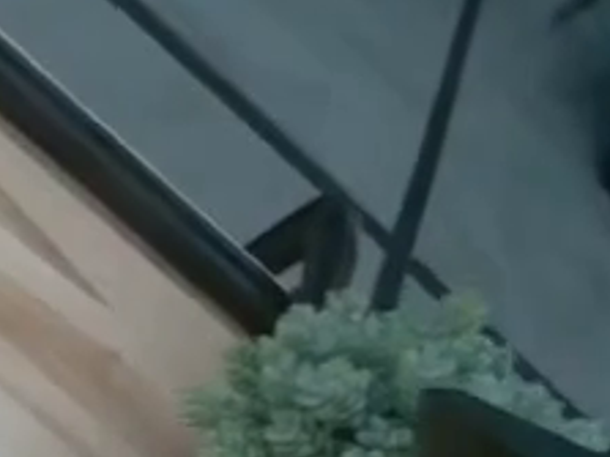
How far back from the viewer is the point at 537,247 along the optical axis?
269.0cm

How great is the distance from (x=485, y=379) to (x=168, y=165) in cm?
150.9

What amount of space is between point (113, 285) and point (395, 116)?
215.7cm

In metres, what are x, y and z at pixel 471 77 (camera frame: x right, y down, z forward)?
(0.497, -0.464, 2.951)

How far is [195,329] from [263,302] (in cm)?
3.9

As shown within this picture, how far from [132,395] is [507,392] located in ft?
0.50

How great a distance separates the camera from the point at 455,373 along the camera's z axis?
303mm

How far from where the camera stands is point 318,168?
2136 mm

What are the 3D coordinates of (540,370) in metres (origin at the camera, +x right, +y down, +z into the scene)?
(0.569, 0.358, 2.363)

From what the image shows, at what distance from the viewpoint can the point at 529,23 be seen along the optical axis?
3.50 meters

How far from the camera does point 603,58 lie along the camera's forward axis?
373.7 centimetres

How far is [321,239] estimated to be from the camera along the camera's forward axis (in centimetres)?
46.5

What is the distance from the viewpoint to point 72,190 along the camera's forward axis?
0.40 metres

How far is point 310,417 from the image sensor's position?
288mm

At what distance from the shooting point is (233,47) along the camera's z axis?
213.6 cm

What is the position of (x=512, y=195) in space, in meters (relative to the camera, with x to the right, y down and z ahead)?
(0.579, -0.091, 2.749)
